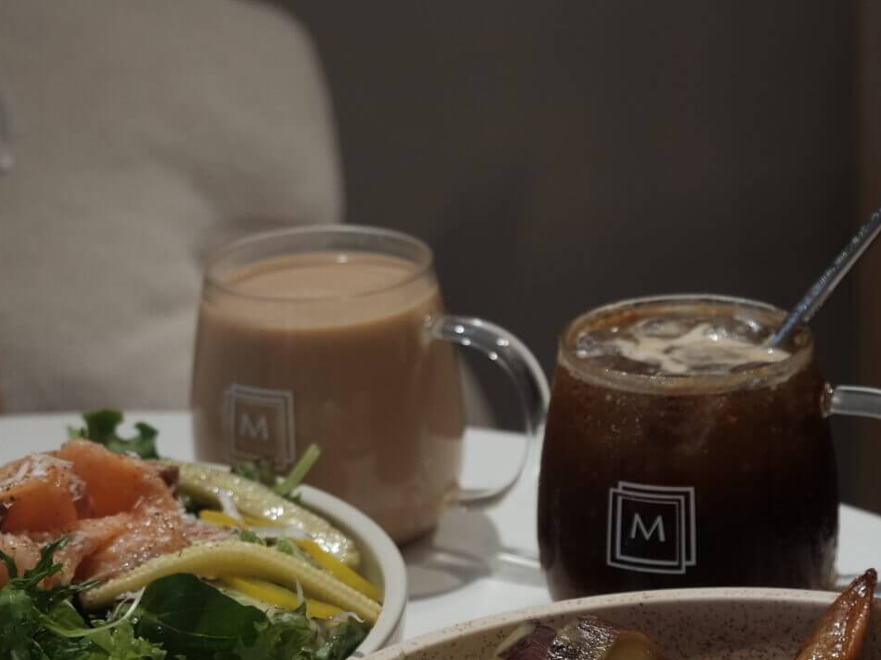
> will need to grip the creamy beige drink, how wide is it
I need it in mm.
91 mm
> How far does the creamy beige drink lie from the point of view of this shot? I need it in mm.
824 mm
